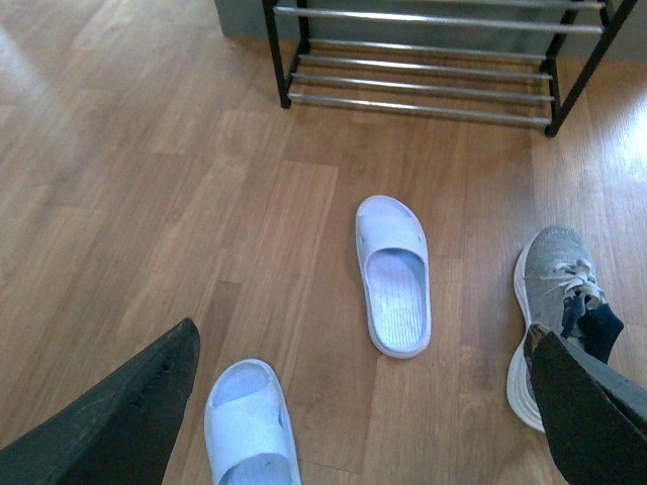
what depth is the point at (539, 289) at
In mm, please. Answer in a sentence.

The depth of the point at (539, 289) is 533 millimeters.

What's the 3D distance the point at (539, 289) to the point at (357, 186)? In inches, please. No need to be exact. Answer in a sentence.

The point at (539, 289) and the point at (357, 186) sit about 12 inches from each other.

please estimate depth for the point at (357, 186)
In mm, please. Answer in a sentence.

The point at (357, 186) has a depth from the camera of 662 millimeters.

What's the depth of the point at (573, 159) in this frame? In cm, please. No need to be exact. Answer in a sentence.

In this image, the depth of the point at (573, 159) is roughly 67 centimeters.

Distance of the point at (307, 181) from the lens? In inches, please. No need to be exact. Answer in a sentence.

The point at (307, 181) has a depth from the camera of 26 inches.

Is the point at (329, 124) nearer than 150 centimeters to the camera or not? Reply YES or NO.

YES.

